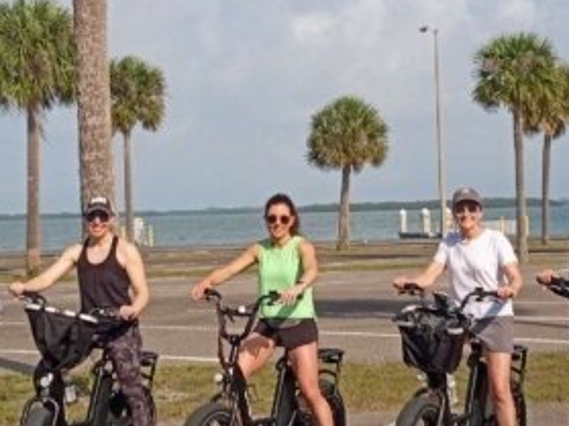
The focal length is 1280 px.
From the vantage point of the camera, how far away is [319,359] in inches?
315

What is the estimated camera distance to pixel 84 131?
12748 mm

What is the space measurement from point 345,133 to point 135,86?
45.4ft

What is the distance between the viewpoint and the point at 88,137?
12.7m

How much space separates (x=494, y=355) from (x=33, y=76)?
122 ft

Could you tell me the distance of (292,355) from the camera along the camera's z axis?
757cm

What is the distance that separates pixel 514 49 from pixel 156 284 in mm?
19275

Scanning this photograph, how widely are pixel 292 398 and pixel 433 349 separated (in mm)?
1013

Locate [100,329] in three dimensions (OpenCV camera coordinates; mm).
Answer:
(-1120, 710, 7789)

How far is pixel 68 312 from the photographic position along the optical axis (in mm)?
7558

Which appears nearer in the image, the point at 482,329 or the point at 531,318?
the point at 482,329

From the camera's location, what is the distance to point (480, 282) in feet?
25.1

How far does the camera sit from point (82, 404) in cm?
950

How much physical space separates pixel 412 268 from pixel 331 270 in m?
2.53

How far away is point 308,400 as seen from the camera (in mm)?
7616

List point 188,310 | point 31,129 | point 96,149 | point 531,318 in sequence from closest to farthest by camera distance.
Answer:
point 96,149, point 531,318, point 188,310, point 31,129

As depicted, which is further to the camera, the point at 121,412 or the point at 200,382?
the point at 200,382

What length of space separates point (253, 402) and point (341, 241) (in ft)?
180

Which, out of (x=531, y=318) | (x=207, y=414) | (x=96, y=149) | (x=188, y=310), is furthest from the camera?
(x=188, y=310)

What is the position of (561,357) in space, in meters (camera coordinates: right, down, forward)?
(3.17, 1.66, 14.58)

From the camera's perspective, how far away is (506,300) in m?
7.53

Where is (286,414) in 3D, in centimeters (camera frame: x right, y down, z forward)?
(1, 123, 776)

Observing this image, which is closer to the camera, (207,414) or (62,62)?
(207,414)
